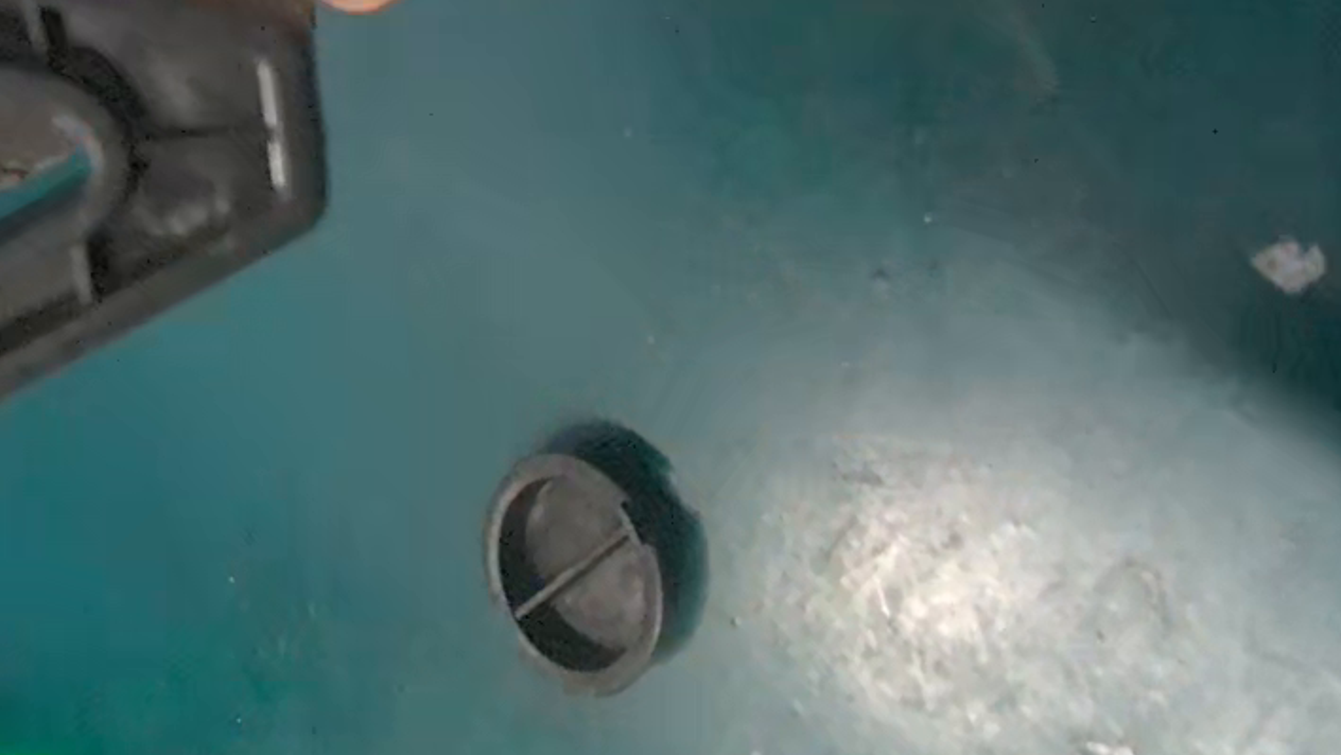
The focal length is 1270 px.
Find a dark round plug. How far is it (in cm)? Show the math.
Position in the image: (585, 574)
Edge pixels: (534, 457), (650, 663)
Size in the image = sqrt((650 - 534)^2 + (663 - 457)^2) = 236 px
Physical size: about 3.4 cm
Depth = focal length * physical size / size in the image = 1270 * 3.4 / 236 = 18.3 cm
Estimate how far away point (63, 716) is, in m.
0.299
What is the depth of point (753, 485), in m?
0.182
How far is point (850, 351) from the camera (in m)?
0.171
